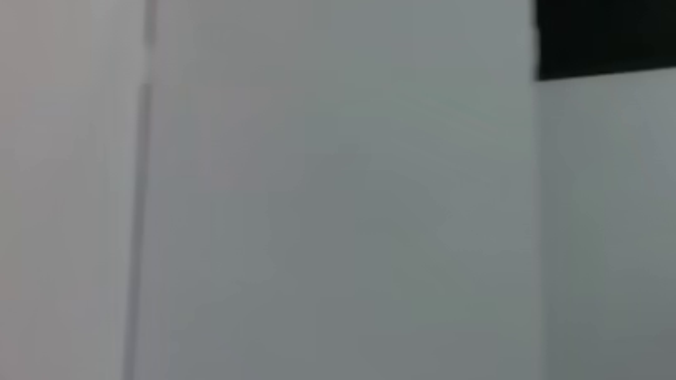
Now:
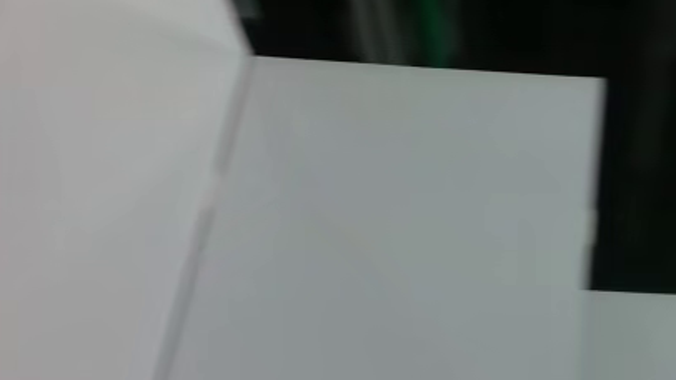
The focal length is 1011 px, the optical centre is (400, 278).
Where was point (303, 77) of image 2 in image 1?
out of view
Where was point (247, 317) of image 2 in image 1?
[210, 194]
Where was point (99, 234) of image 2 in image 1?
[47, 146]
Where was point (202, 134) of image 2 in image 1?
[126, 8]
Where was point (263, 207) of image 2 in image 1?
[205, 76]
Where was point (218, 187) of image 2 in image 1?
[155, 61]
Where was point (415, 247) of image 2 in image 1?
[364, 95]
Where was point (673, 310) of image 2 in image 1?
[628, 87]
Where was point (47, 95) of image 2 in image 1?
out of view
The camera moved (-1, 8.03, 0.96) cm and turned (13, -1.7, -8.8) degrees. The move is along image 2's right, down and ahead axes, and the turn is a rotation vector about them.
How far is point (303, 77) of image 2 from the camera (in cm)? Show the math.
In image 1: out of view, so can't triangulate
Depth by eye ≈ 114.2 cm
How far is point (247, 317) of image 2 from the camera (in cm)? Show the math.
In image 1: (210, 194)
Lens distortion: small
Without the rotation = (210, 194) rotated by (-13, 1.7, 8.8) degrees = (238, 398)
Disparity in y = 398 - 317 = 81 px
Pixels from centre = 398 - 278 = 120 px
Depth = (focal length × move down - pixels from centre × move ahead) / disparity = (1011 × 8.03 - 120 × 0.96) / 81 = (8118.33 - 115.2) / 81 = 8003.13 / 81 = 98.8 cm
